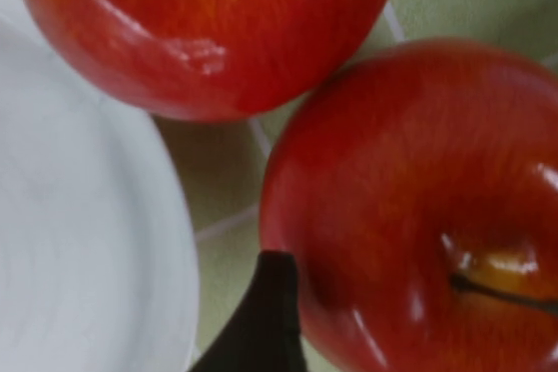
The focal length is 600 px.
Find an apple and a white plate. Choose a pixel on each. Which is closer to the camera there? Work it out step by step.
Apple: at (202, 22), depth ~ 10.2 cm
White plate: at (69, 278), depth ~ 17.7 cm
Compare the depths: 10.2 < 17.7
Closer: apple
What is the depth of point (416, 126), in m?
0.12
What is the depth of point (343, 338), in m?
0.12
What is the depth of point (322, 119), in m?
0.13
